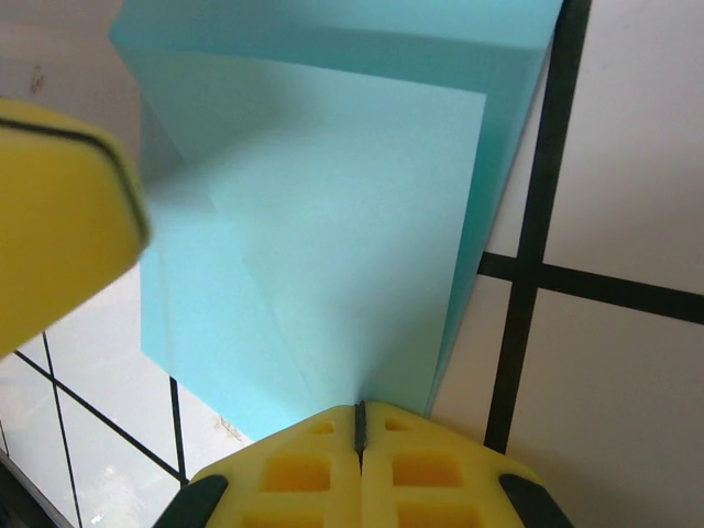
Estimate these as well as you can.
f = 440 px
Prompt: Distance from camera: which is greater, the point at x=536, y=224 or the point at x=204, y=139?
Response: The point at x=204, y=139, I'd say.

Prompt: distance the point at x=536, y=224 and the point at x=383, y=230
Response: That's roughly 26 millimeters.

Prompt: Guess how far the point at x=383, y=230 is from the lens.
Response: 78 millimeters, roughly.

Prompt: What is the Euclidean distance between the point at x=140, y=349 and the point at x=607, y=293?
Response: Close to 140 millimeters.

